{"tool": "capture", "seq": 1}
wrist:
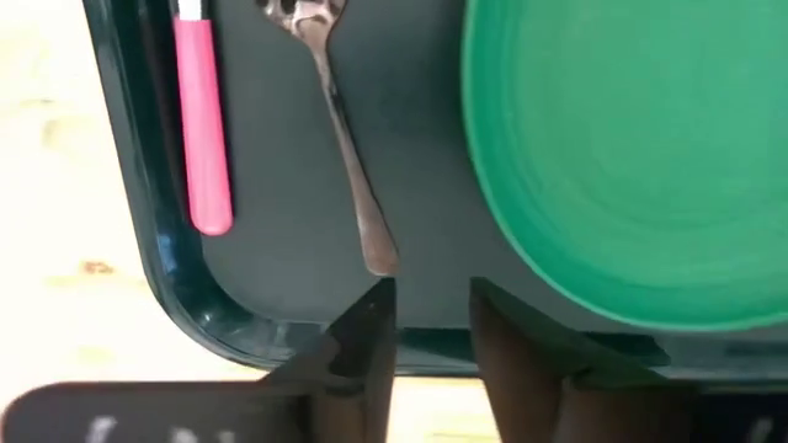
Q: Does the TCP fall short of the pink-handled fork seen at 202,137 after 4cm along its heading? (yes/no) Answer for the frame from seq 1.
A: yes
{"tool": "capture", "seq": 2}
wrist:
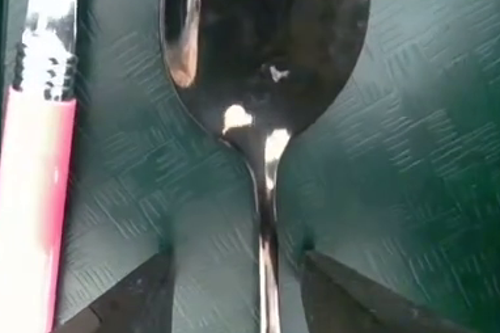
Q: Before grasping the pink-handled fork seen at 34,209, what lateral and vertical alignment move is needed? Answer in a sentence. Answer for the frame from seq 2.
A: For the TCP to aim directly at the pink-handled fork seen at 34,209, the required in-plane correction is 4.6cm to the left and 2.0cm up.
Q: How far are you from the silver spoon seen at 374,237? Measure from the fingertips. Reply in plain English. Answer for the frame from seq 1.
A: Straight-line range from the fingertips to the silver spoon seen at 374,237: 11.2cm.
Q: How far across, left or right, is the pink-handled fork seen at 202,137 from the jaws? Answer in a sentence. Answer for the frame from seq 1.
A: Compared with the fingertips, the pink-handled fork seen at 202,137 sits off to the side by 9.9cm to the left.
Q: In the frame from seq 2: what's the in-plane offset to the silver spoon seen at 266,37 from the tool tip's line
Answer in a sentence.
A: The gripper is lined up with the silver spoon seen at 266,37 once it moves 0.5cm to the right and 5.7cm up.
